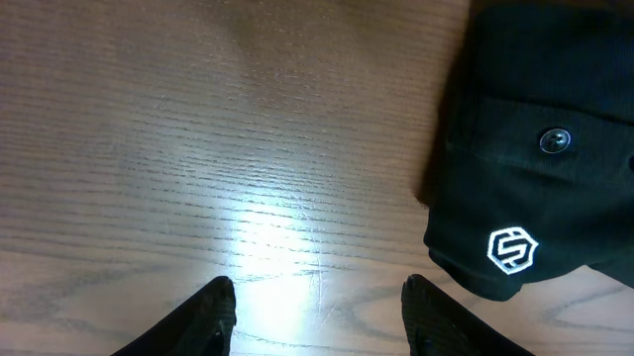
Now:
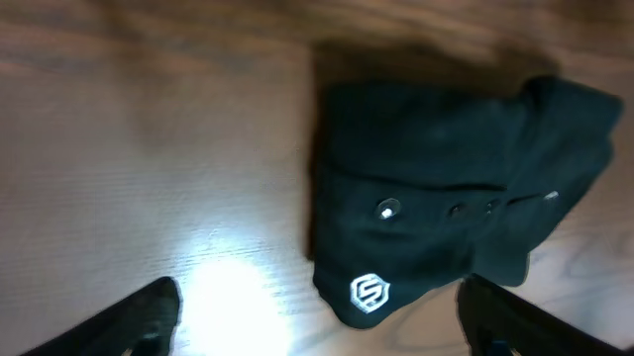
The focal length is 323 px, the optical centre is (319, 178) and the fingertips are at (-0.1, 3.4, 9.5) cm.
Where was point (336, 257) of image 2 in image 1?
[468, 204]
